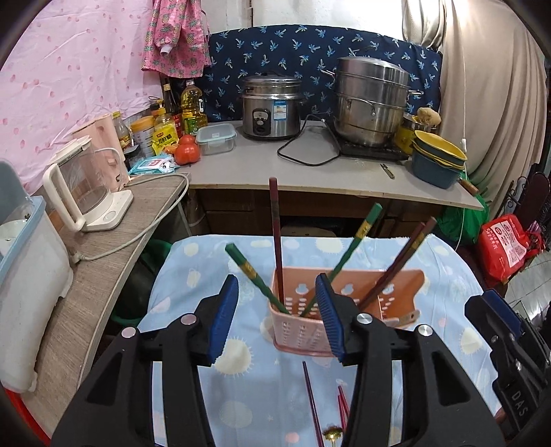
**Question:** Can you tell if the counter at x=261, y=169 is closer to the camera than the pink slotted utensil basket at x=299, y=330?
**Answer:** no

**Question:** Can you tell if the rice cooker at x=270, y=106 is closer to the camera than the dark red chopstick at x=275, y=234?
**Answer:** no

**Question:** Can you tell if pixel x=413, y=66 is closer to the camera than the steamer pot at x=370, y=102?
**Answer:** no

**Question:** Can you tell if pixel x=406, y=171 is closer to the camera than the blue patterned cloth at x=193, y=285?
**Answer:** no

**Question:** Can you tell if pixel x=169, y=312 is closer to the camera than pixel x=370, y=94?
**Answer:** yes

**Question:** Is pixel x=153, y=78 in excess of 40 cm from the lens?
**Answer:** yes

